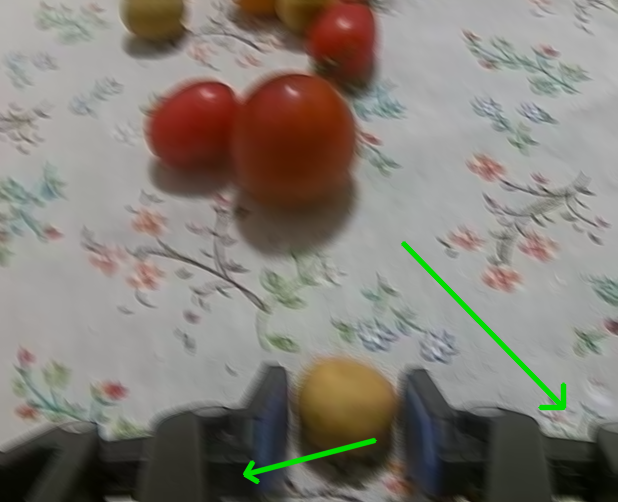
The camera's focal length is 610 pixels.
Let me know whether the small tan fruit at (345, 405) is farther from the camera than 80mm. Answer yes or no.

Yes.

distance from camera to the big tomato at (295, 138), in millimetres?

181mm.

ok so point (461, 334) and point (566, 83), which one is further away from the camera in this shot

Point (566, 83).

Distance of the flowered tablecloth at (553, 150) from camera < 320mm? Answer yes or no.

Yes.

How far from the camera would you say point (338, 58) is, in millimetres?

222mm.

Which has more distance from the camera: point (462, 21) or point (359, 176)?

Point (462, 21).

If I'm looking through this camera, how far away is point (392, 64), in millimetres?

239mm.

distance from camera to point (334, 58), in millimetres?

223mm.

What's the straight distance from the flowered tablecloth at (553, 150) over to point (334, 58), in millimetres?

89mm.

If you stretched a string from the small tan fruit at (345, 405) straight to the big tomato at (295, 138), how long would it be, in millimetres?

81mm.

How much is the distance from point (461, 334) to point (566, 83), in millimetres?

122mm.

